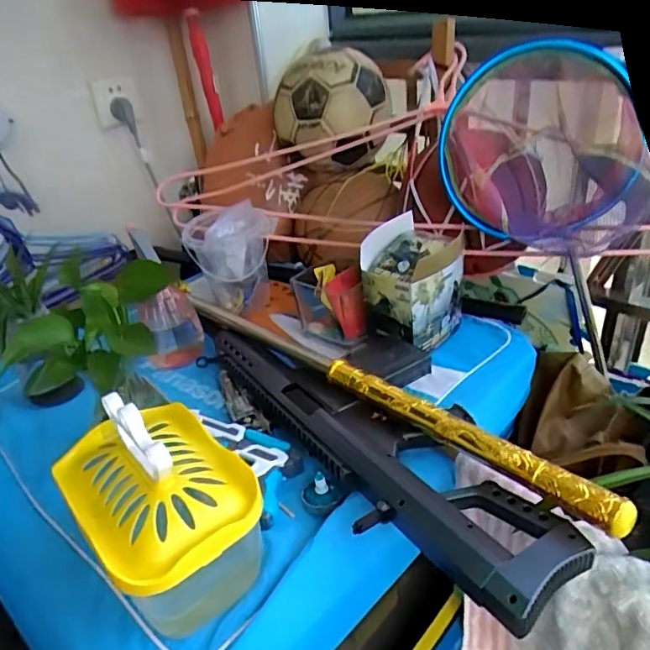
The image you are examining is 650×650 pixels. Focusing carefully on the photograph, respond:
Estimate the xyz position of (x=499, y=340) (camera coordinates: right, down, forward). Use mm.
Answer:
(238, 21, 735)

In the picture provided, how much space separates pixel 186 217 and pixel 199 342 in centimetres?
22.5

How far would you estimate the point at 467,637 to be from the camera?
2.055 feet

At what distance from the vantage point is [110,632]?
45.0 centimetres

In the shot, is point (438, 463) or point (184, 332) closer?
point (438, 463)

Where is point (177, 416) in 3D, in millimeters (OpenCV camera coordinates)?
(-138, 86, 506)

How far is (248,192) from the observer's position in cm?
93.9

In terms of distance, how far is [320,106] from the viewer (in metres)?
0.853

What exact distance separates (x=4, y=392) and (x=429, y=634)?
0.621 meters

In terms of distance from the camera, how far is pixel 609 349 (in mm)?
921

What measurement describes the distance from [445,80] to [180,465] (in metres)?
0.710

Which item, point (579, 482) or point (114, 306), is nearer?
point (579, 482)

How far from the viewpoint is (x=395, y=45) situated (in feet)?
3.085

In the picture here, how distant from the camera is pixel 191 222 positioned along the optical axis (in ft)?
2.802

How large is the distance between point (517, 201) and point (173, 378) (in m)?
0.539

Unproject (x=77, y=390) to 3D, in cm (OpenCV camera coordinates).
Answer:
(-32.8, 8.6, 71.4)

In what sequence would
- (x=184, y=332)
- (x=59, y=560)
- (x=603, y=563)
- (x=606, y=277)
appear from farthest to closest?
(x=606, y=277) → (x=184, y=332) → (x=59, y=560) → (x=603, y=563)

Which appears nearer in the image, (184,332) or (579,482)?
(579,482)

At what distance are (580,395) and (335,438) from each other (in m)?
0.349

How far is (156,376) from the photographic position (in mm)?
752

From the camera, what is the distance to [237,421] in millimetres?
622

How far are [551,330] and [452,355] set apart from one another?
29.7 cm

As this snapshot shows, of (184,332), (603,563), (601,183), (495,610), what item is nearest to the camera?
(495,610)
